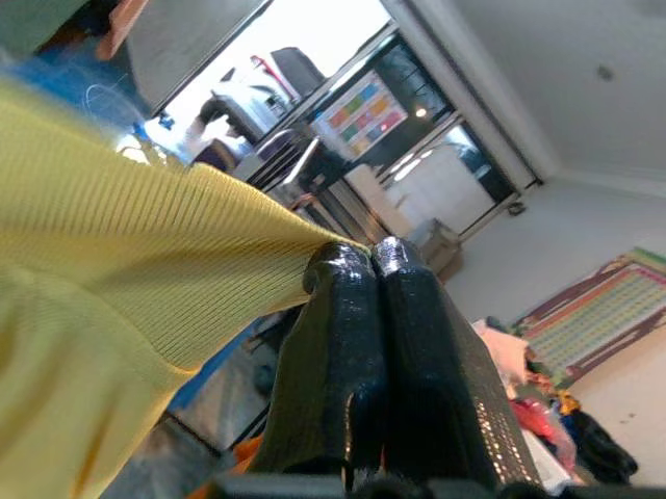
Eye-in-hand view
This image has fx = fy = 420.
what is distance of pixel column 296, row 231 to the camera
A) 3.8 in
B) 2.4 in
C) 1.5 in
A
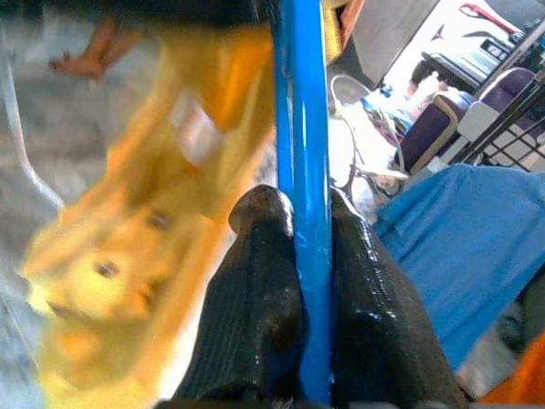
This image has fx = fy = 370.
what is distance of pixel column 65, row 179 to the camera
A) 78.8 in
B) 43.5 in
B
